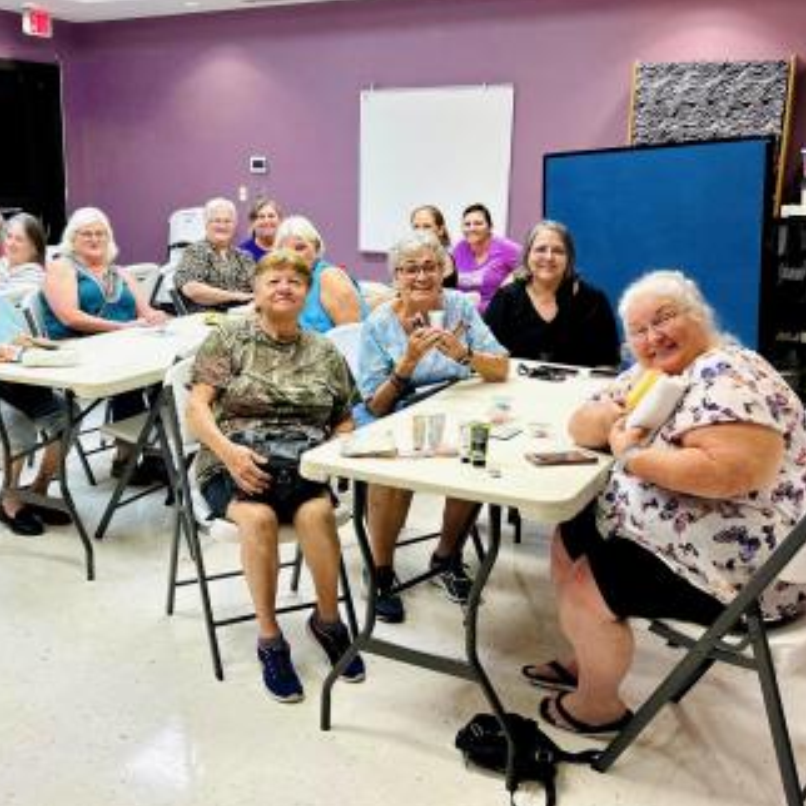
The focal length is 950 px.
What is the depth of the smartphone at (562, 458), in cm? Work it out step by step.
Edge pixels: (526, 459), (598, 456)
Physical span across the view ≈ 16.4 cm
Span in pixels = √((598 − 526)² + (459 − 456)²) = 72 px
Distance from the camera = focal length × physical span ÷ span in pixels = 950 × 16.4 ÷ 72 = 216.4 cm
